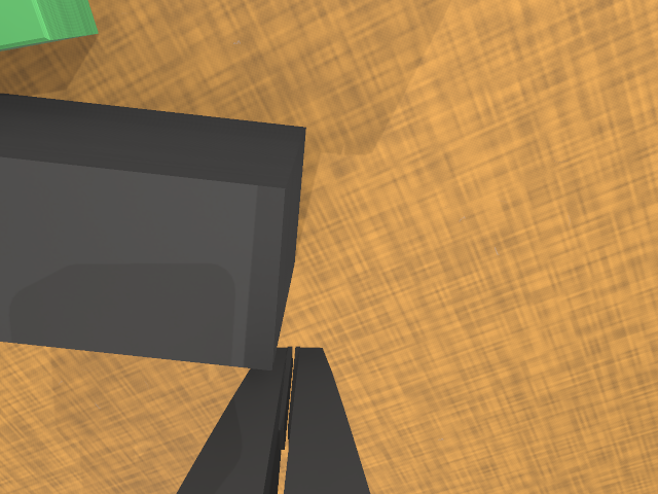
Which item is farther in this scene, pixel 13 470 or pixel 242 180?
pixel 13 470

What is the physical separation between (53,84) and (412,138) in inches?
4.31

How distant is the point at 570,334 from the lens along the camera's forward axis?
0.623ft

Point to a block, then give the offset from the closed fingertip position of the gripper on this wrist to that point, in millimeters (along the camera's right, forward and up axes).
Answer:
[146, 231], offset (-30, -37, 35)

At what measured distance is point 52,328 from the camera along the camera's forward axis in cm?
12.7

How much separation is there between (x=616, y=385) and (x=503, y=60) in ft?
0.42

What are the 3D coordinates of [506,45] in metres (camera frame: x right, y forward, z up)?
(0.050, 0.150, 0.057)

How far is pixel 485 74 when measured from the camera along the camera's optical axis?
0.503ft

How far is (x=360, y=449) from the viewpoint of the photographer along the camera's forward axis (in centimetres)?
21.7

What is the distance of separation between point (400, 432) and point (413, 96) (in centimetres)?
13.2

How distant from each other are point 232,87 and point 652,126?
0.412 feet

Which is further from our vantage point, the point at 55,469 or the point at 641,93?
the point at 55,469

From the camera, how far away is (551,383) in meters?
0.20

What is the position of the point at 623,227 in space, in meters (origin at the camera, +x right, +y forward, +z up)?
(0.096, 0.172, 0.006)

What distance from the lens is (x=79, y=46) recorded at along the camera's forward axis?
0.507 ft

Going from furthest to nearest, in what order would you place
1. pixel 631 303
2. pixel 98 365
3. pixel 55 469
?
pixel 55 469 → pixel 98 365 → pixel 631 303

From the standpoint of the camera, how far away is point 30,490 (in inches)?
9.25

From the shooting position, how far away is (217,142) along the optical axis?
0.14 metres
